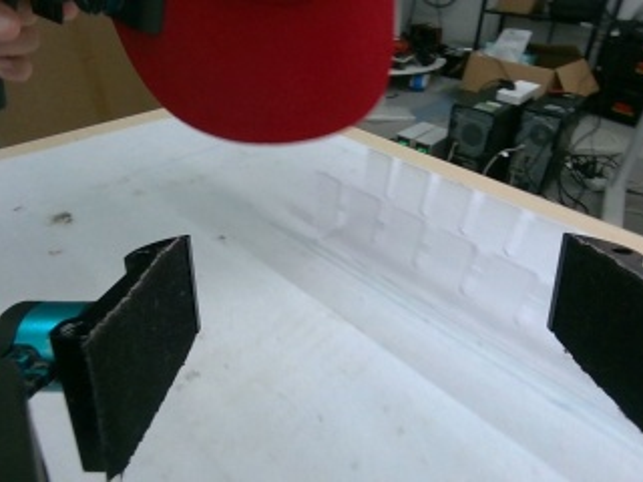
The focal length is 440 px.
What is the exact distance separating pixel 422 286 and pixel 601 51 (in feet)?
8.852

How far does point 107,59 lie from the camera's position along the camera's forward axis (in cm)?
181.1

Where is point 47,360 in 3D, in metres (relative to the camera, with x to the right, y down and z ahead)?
(-0.042, 0.018, 0.066)

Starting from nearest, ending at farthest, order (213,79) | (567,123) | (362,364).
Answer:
(213,79), (362,364), (567,123)

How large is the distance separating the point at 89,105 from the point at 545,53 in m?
2.370

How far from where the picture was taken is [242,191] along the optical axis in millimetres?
454

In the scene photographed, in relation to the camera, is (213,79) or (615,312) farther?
(213,79)

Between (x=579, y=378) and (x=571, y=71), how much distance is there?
254.3 centimetres

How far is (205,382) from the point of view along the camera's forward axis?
0.871 ft

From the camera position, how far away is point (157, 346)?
0.264 feet

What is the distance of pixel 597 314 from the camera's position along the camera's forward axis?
0.279 ft

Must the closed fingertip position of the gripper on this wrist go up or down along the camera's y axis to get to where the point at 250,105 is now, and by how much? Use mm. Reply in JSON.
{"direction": "up", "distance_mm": 83}

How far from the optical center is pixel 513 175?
5.746ft

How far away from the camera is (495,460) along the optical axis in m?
0.228

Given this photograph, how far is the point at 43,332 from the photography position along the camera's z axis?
0.069 metres

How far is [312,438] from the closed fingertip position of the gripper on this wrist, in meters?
0.161

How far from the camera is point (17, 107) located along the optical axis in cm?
168.2

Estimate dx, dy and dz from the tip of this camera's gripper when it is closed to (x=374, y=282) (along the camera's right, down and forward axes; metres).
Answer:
(0.031, 0.026, 0.229)

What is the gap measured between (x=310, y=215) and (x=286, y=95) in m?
0.180

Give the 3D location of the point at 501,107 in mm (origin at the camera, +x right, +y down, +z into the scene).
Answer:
(643, -478, 1548)

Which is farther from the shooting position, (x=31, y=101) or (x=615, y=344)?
(x=31, y=101)

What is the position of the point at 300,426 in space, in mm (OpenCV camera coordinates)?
(-12, 103, 243)

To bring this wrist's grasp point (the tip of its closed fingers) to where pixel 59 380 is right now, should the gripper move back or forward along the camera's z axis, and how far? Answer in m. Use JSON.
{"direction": "back", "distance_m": 0.048}

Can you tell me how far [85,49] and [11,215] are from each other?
165.0cm

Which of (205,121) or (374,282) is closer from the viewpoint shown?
(205,121)

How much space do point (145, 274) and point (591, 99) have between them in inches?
115.17

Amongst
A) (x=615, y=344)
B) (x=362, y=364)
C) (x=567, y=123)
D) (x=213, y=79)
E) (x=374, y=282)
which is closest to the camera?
(x=615, y=344)
